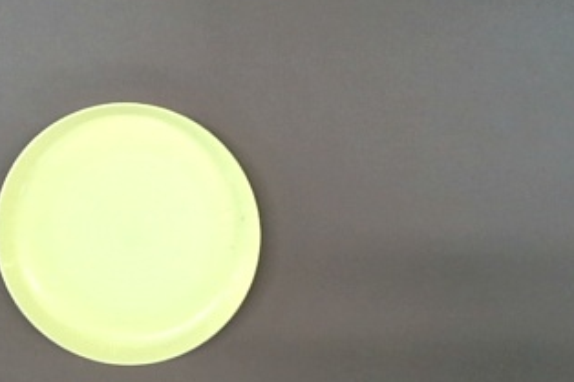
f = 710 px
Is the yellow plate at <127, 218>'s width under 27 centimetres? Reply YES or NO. YES
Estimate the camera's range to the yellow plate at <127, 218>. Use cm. It's about 50.7 centimetres away.
